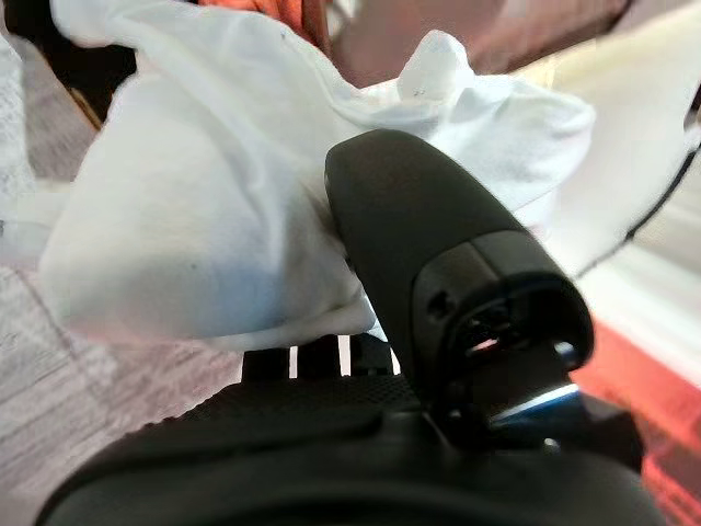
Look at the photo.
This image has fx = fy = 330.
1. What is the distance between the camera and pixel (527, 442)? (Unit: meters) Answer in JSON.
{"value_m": 0.052}
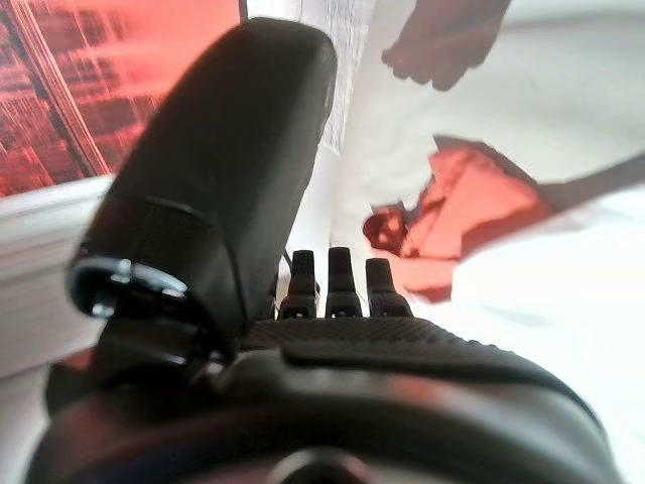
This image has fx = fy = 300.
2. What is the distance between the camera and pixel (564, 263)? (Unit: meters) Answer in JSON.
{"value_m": 0.234}
